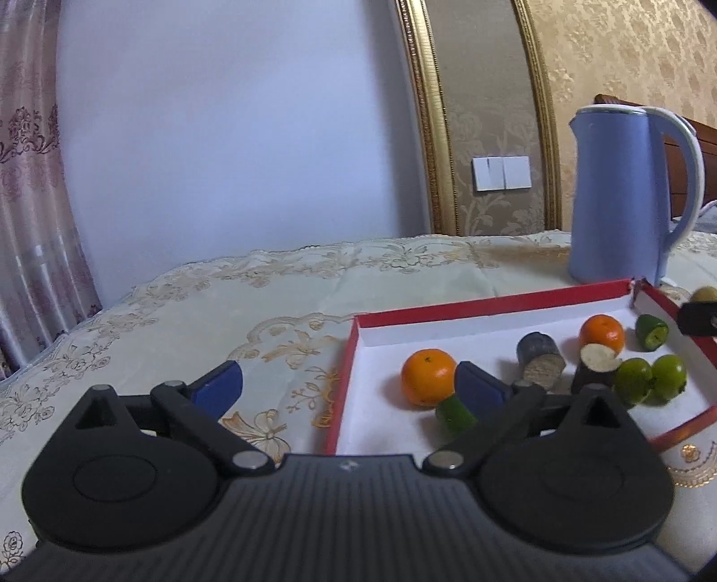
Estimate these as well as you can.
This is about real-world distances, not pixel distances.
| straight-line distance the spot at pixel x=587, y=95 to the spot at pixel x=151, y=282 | 136.6 centimetres |
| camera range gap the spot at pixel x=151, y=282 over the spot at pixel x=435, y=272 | 19.6 centimetres |
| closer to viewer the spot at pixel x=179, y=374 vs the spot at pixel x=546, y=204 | the spot at pixel x=179, y=374 |
